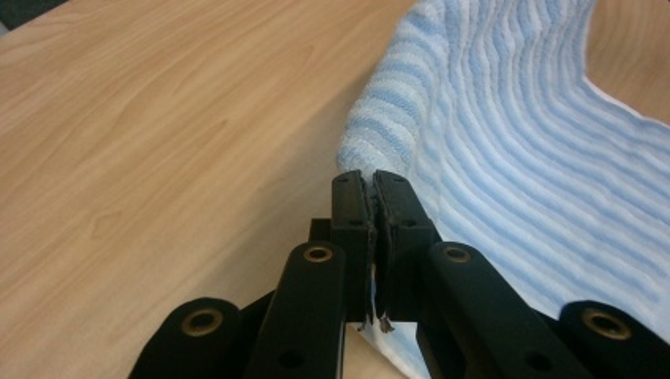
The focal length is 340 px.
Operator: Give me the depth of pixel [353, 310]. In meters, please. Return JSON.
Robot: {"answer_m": 0.083}
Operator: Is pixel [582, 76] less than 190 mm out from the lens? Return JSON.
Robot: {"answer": false}
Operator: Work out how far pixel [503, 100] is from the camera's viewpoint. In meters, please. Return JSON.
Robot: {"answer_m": 0.256}
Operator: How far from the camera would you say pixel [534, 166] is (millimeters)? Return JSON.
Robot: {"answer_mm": 242}
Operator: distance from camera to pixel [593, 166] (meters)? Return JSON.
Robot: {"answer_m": 0.247}
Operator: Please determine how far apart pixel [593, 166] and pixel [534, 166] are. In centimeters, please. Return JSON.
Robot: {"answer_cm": 4.6}
